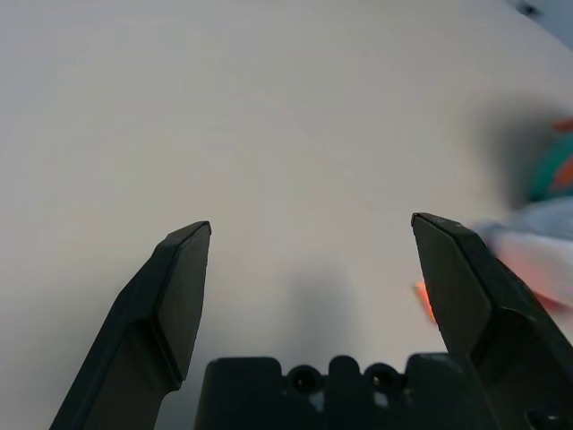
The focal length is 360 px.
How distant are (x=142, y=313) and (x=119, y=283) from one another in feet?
0.322

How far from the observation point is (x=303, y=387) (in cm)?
6.7

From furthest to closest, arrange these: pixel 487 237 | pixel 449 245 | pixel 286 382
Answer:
pixel 487 237 → pixel 449 245 → pixel 286 382

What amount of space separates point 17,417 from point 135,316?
0.092 meters

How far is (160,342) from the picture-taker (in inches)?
3.15

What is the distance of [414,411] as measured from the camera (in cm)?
6.0

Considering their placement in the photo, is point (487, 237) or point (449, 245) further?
point (487, 237)

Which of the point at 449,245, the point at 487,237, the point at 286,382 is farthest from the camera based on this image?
the point at 487,237

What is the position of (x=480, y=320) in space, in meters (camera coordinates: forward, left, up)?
(0.082, -0.045, -0.024)

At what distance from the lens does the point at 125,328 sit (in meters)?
0.073

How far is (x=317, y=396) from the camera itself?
0.206 ft

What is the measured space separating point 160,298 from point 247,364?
26mm

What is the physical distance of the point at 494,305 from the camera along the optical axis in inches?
3.05

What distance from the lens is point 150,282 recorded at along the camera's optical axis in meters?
0.084

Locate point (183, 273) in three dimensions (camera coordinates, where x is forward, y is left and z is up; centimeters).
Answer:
(9.6, 2.8, -1.6)

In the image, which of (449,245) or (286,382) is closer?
(286,382)

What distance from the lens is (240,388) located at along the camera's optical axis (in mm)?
65

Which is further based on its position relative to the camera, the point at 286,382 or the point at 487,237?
the point at 487,237

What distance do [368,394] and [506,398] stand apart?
0.037 m

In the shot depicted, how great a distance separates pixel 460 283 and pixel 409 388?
3.9 centimetres

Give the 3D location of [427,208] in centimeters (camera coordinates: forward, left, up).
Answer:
(26.3, -10.3, 0.5)

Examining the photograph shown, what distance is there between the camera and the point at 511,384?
7.6 cm

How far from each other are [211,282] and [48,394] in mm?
76
